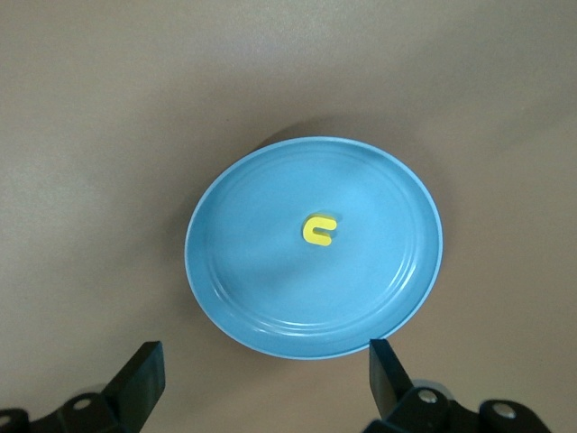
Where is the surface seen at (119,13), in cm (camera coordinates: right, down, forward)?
(-10.8, -12.8, 21.7)

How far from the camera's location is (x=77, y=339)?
0.324 meters

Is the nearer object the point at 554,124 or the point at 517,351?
the point at 554,124

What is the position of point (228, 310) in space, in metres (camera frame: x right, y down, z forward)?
(-0.053, 0.079, 0.296)

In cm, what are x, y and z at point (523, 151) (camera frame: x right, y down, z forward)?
(17.5, -5.0, 26.0)

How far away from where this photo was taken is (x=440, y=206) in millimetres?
277

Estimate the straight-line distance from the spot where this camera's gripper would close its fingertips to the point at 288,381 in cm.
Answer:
21.7

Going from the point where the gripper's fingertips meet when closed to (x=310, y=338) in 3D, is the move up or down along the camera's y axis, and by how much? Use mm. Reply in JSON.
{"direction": "down", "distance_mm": 49}

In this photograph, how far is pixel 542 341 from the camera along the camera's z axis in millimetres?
339

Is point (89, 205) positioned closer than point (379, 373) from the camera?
No

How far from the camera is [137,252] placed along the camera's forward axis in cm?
28.8

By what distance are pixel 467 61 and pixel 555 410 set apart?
0.391m

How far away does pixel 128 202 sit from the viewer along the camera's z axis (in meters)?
0.270

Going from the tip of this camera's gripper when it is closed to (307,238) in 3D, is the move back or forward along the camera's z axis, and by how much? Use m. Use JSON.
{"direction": "forward", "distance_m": 0.111}

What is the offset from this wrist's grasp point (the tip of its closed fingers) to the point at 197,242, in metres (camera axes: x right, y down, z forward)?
(-0.060, -0.041, 0.103)

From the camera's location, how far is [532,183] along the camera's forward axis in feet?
0.888

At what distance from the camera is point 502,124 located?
0.825 ft

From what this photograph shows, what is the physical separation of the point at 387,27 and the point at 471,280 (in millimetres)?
219

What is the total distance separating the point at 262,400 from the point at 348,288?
16.5 cm

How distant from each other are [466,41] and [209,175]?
19.9 centimetres

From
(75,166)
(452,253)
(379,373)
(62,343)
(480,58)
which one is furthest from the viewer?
(62,343)

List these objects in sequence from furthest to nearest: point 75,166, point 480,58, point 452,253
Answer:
1. point 452,253
2. point 75,166
3. point 480,58

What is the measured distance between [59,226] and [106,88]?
0.392ft

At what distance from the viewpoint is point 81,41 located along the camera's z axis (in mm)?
223

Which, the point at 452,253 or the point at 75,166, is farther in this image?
the point at 452,253

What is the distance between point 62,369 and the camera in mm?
339

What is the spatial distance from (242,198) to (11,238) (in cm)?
19.3
